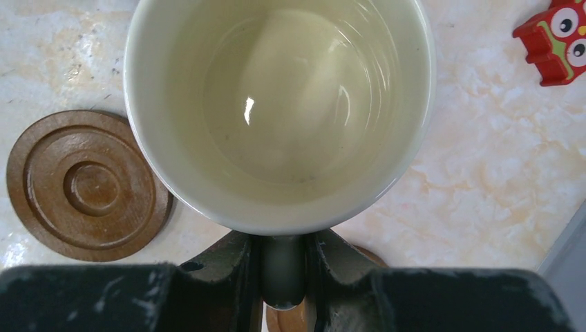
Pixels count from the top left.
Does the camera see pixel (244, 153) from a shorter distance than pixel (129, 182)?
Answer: yep
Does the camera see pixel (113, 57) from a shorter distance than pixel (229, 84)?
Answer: nope
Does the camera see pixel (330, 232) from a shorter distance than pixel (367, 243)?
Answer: yep
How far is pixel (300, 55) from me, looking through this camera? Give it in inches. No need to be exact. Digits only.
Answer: 5
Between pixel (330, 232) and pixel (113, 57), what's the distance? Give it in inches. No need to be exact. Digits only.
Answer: 8
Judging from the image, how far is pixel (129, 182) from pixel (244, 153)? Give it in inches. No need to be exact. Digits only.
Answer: 5
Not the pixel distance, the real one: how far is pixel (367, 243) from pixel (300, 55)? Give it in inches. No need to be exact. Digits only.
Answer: 6
